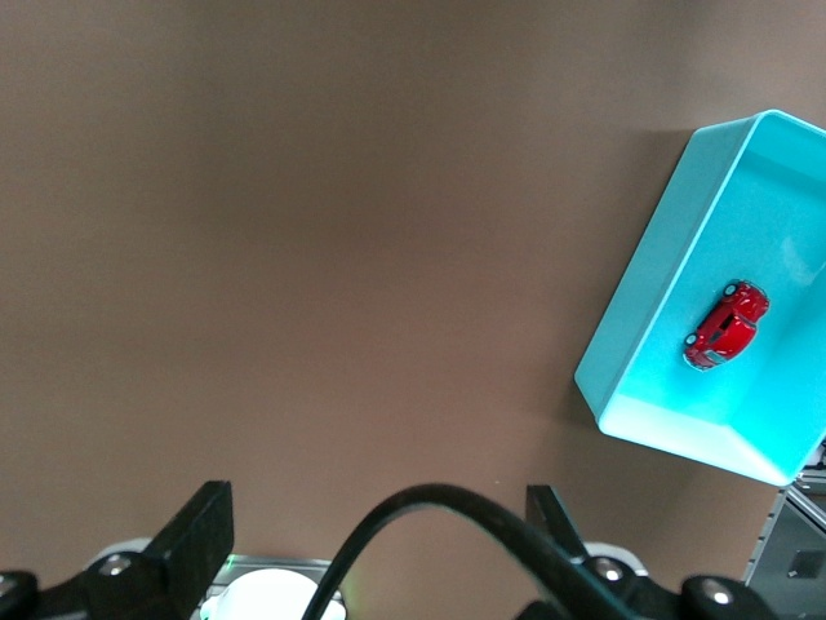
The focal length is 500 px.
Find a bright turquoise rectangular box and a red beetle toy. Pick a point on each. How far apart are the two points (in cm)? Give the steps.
Bright turquoise rectangular box: at (741, 209), depth ≈ 53.0 cm
Red beetle toy: at (727, 330), depth ≈ 54.3 cm
Offset in the image plane ≈ 12.9 cm
Depth offset = 54.3 - 53.0 = 1.3 cm
Distance = √(offset in the image plane² + depth offset²) = √(12.9² + 1.3²) = 13.0 cm
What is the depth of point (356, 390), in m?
0.576
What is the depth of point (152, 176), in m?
0.494
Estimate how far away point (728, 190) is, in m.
0.523
